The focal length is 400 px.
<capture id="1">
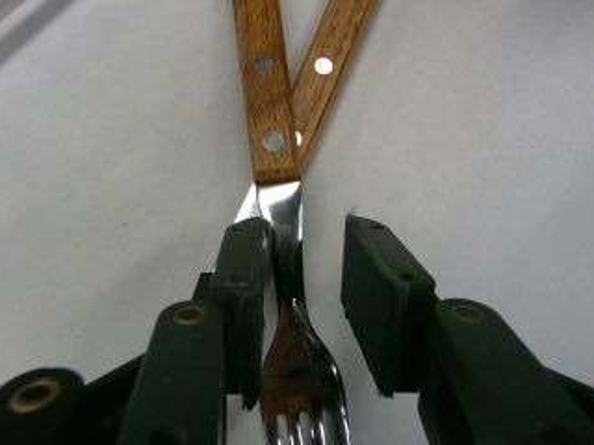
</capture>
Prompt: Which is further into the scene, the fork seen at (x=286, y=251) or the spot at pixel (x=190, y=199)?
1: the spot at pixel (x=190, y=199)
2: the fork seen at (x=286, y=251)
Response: 1

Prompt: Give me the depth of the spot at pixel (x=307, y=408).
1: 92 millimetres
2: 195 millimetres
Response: 1

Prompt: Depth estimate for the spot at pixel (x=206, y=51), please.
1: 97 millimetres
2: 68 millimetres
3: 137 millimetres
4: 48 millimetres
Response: 3

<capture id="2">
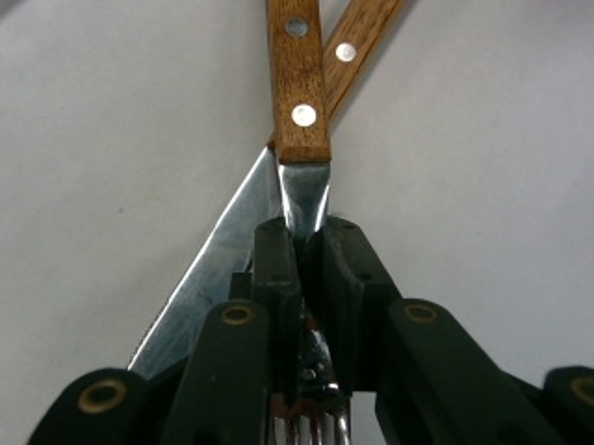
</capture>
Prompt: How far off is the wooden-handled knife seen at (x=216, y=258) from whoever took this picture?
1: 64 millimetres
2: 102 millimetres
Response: 2

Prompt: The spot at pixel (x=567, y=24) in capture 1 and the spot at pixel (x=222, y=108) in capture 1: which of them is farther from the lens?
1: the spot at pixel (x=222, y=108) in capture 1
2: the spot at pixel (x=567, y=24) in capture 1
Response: 2

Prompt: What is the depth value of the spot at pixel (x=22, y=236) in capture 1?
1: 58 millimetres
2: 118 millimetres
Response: 2

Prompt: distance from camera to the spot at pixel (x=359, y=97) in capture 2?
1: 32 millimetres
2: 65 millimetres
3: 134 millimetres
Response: 3

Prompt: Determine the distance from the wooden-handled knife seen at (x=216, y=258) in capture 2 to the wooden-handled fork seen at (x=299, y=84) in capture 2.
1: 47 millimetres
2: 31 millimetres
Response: 1

